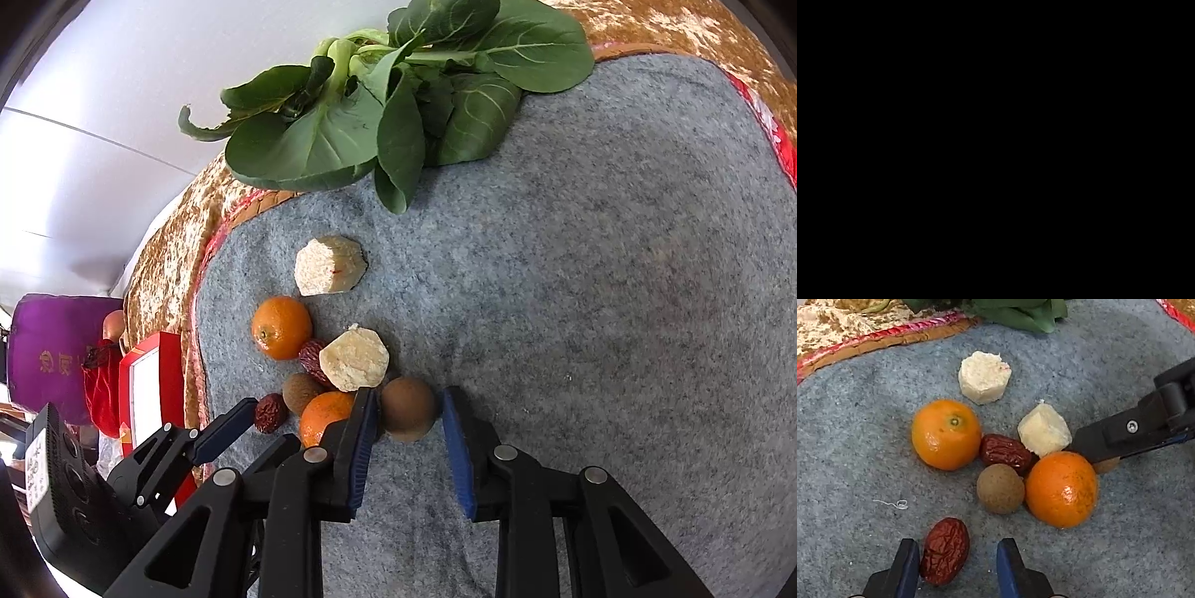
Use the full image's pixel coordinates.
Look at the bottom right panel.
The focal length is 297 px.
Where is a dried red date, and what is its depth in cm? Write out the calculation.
Position in the image: (946, 550)
Edge pixels: (940, 586), (950, 517)
Size in the image = √((950 − 940)² + (586 − 517)²) = 70 px
Real size ≈ 3.0 cm
Depth = focal length × real size ÷ size in the image = 297 × 3.0 ÷ 70 = 12.7 cm
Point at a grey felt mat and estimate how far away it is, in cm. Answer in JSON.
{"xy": [1140, 540], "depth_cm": 12.1}
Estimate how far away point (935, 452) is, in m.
0.14
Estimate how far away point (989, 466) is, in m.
0.14
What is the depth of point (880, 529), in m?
0.13
